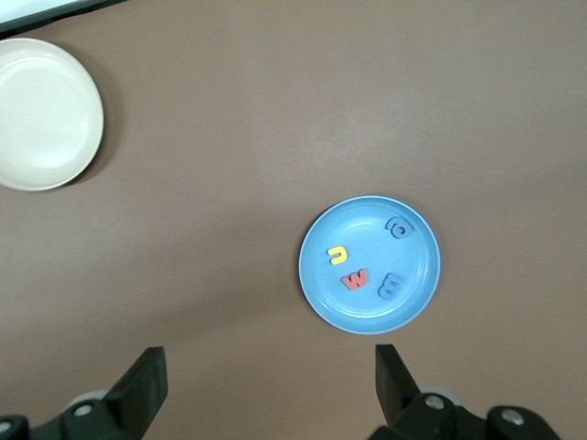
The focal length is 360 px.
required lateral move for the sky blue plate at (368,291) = right
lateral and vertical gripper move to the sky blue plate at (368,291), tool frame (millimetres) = 121 to the right, then 83 down
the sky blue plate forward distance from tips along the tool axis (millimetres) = 349
